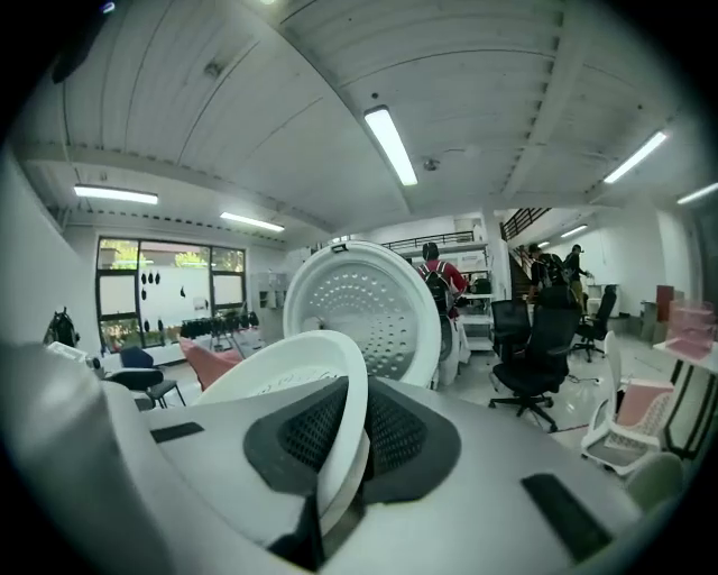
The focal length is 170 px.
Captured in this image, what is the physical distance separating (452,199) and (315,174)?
2.607 m

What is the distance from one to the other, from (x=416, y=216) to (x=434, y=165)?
171.7 cm

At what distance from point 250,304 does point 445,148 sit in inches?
198.22

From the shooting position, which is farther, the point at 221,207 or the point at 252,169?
the point at 221,207

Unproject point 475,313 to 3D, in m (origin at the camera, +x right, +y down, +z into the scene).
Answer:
(2.200, 0.395, 2.868)

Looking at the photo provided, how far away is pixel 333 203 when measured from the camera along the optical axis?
2.969 meters

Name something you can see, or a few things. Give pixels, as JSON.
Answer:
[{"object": "black office chair", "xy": [537, 349]}]

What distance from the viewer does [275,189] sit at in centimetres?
227.8

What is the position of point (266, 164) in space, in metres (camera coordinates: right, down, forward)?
(-1.201, -1.651, 1.698)

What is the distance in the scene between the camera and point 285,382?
15.8 cm

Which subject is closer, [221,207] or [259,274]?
[221,207]

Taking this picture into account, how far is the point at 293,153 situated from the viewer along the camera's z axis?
5.286 feet

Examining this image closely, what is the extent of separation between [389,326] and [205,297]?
462.5 centimetres

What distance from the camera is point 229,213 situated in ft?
6.832

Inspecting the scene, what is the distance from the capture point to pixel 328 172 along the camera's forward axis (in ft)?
6.772

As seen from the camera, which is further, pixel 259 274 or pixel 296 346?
pixel 259 274

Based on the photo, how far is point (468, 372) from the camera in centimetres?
200.3

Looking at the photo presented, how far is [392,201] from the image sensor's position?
298.4 centimetres
